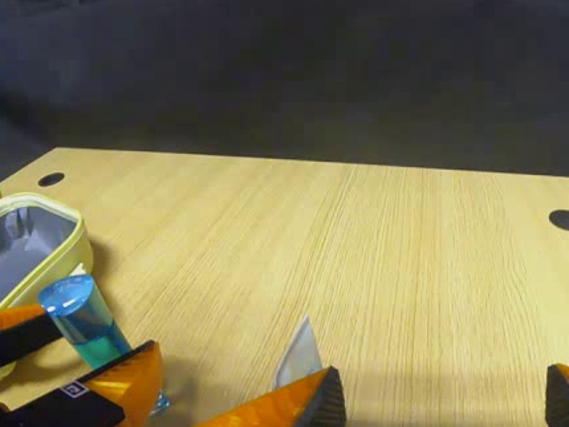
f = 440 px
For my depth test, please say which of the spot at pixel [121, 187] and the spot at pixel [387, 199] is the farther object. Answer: spot at pixel [121, 187]
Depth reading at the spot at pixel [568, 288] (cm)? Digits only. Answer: 32.1
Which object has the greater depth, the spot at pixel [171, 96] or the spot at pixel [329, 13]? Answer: spot at pixel [171, 96]
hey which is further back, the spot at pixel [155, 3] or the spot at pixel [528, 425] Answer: spot at pixel [155, 3]
